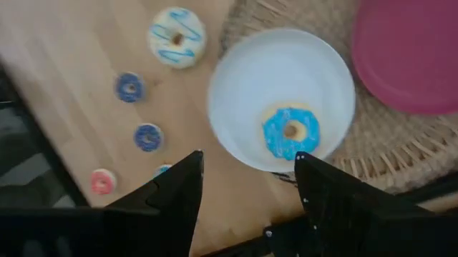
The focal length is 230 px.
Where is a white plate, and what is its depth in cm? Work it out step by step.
Position in the image: (243, 85)
Endpoints: (211, 126), (349, 72)
Apparent size = sqrt((349 - 211)^2 + (126 - 72)^2) = 148 px
True size ≈ 19.3 cm
Depth = focal length * true size / apparent size = 230 * 19.3 / 148 = 30.0 cm
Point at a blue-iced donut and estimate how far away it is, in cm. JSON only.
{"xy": [290, 133], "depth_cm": 31.6}
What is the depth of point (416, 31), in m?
0.288
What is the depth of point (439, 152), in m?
0.317
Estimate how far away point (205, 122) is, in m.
0.367
